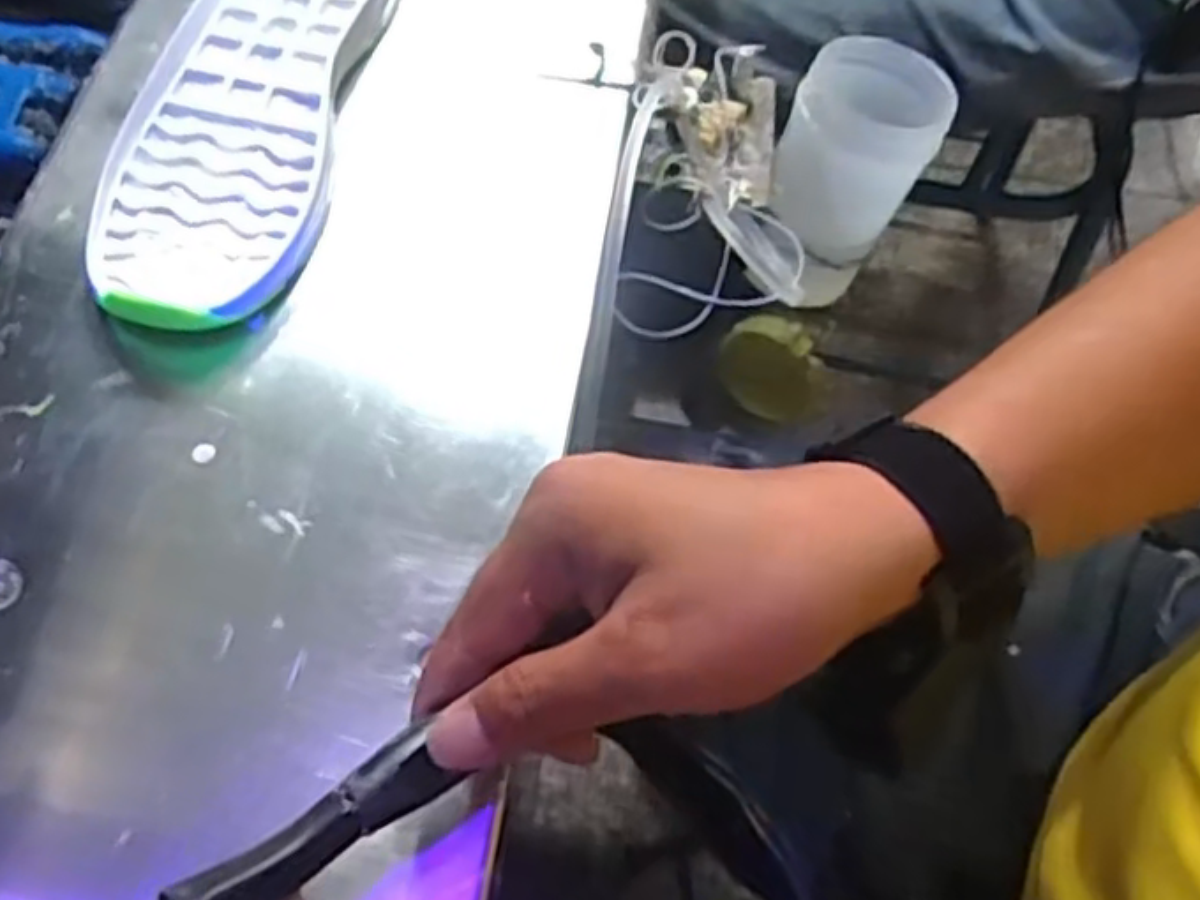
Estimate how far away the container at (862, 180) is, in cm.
55.6
